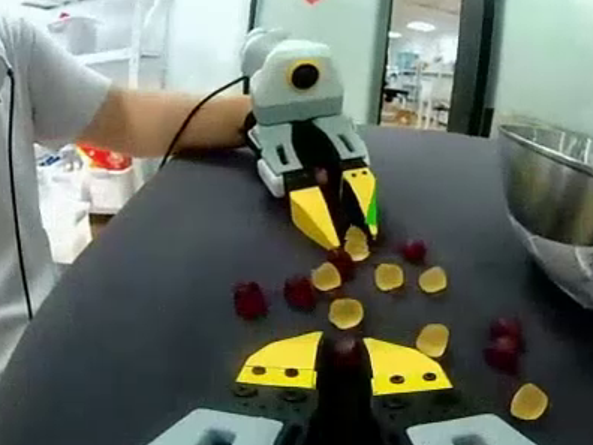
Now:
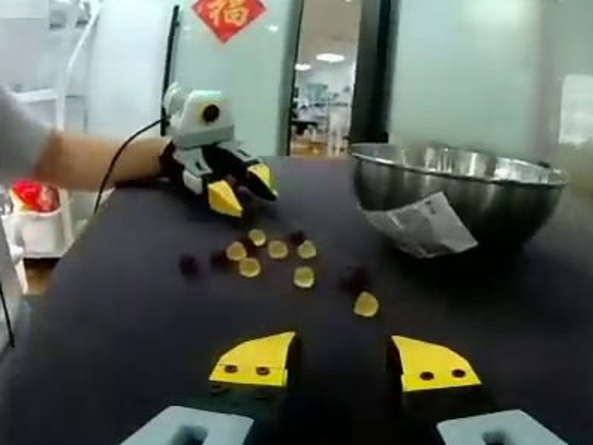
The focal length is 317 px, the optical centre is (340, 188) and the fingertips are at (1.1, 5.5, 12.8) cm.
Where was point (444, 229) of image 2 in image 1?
out of view
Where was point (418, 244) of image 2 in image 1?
out of view
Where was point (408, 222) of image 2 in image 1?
out of view
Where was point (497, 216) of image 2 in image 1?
out of view
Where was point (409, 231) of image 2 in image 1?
out of view
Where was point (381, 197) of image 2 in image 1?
[550, 210]
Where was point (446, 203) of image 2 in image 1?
out of view
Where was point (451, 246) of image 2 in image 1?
out of view
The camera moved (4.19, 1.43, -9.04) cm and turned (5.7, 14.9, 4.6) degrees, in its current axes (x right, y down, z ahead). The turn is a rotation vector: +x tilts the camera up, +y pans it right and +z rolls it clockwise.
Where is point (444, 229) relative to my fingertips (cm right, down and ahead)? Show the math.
Same point in image 1: out of view, so can't triangulate
Estimated depth ≈ 19.9 cm
Right of the camera ≈ 6.8 cm
Down from the camera ≈ 2.7 cm
From the fingertips = (right, down, depth) - fingertips = (6.8, 2.7, 19.9) - (1.1, 5.5, 12.8) = (5.7, -2.8, 7.1) cm
Between the fingers? no
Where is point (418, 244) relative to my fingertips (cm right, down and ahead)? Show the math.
Same point in image 1: out of view, so can't triangulate
Estimated depth ≈ 22.4 cm
Right of the camera ≈ 5.7 cm
Down from the camera ≈ 4.1 cm
From the fingertips = (right, down, depth) - fingertips = (5.7, 4.1, 22.4) - (1.1, 5.5, 12.8) = (4.6, -1.4, 9.6) cm
Between the fingers? no
